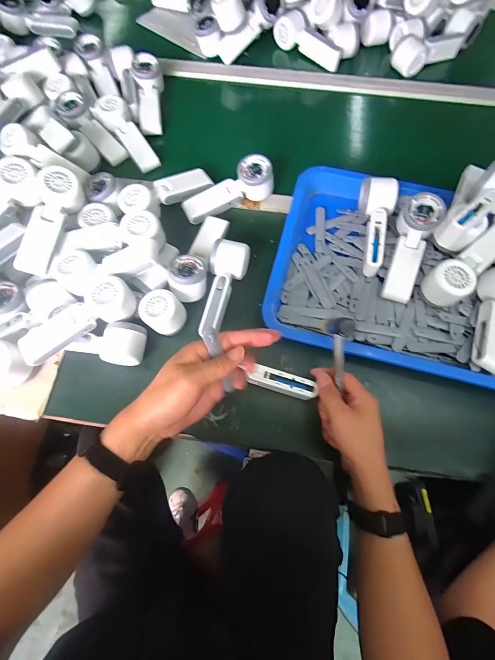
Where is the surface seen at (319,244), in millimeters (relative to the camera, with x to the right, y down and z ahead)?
(125, -148, 545)

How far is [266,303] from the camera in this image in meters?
0.485

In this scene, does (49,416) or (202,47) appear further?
(202,47)

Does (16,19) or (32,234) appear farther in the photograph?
(16,19)

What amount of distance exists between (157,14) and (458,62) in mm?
810

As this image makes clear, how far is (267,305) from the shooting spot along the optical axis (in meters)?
0.483

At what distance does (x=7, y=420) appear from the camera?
925mm

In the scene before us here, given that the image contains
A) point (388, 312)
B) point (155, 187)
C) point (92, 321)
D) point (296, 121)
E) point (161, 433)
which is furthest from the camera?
point (296, 121)

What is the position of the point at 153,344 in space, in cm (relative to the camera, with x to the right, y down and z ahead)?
(-14.7, 2.3, 49.2)

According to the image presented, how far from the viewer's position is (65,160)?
21.46 inches

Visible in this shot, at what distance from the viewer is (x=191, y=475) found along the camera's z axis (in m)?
1.166

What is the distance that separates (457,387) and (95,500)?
479mm

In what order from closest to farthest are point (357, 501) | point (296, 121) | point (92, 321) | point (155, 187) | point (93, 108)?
point (357, 501) → point (92, 321) → point (155, 187) → point (93, 108) → point (296, 121)

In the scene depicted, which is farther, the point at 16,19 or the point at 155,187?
the point at 16,19

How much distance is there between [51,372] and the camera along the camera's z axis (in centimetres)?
49.7

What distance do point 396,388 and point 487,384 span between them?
0.114 meters

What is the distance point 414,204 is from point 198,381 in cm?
43.5

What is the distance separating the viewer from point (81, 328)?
0.445 metres

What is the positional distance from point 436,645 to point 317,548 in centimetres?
13.6

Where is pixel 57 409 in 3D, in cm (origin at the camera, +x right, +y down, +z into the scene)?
(-29.4, 12.3, 48.8)

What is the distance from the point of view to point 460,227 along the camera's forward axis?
0.413 meters

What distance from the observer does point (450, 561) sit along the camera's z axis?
0.502 meters

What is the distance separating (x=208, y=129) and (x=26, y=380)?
2.521 feet
